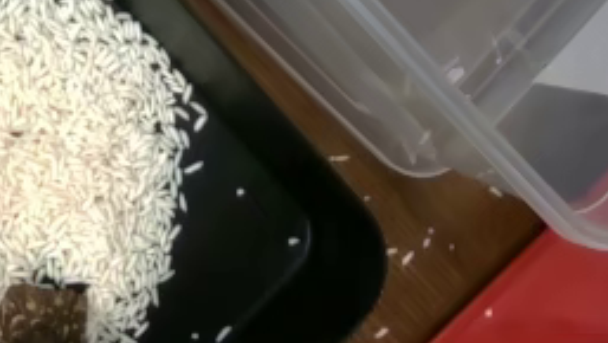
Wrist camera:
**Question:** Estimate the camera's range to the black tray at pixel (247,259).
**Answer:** roughly 26.8 centimeters

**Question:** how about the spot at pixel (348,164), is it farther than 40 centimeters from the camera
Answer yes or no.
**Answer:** no

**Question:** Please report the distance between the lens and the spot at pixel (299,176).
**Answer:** roughly 25.5 centimeters

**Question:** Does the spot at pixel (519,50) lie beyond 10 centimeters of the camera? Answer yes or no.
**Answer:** yes

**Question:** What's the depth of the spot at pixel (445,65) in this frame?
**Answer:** roughly 28.0 centimeters

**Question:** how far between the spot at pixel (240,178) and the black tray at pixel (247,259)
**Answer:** roughly 2.8 centimeters

